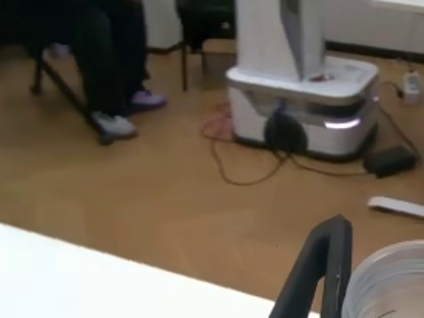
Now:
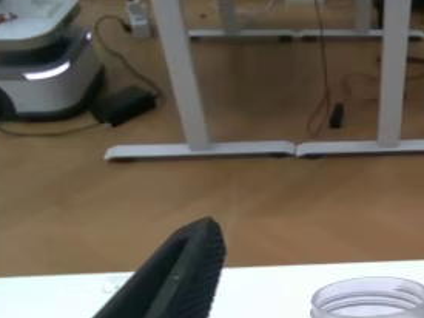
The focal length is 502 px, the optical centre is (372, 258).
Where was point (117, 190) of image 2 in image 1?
[374, 236]
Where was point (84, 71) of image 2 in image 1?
[364, 127]
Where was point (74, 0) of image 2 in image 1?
[376, 70]
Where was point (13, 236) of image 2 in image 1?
[289, 253]
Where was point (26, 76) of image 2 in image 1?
[326, 124]
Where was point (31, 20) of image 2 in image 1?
[344, 82]
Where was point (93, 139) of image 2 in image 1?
[358, 185]
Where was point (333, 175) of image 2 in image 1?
out of view
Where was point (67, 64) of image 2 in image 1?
[357, 120]
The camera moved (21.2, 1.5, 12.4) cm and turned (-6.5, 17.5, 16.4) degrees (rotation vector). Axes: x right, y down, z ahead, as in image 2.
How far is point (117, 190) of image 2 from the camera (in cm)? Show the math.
Match in image 1: (374, 236)
Lens distortion: small
With the camera's turn undone = (374, 236) rotated by (6.5, -17.5, -16.4) degrees = (202, 199)
Shift in x = 202 - 117 = 85 px
Pixels from centre = 202 - 372 = -170 px
Depth = (focal length × move right - pixels from centre × move ahead) / shift = (502 × 21.2 - (-170) × 12.4) / 85 = (10642.4 - (-2108)) / 85 = 12750.4 / 85 = 150.0 cm
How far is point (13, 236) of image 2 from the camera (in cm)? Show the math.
Match in image 1: (289, 253)
Lens distortion: too large to triangulate
Estimated depth ≈ 131.5 cm
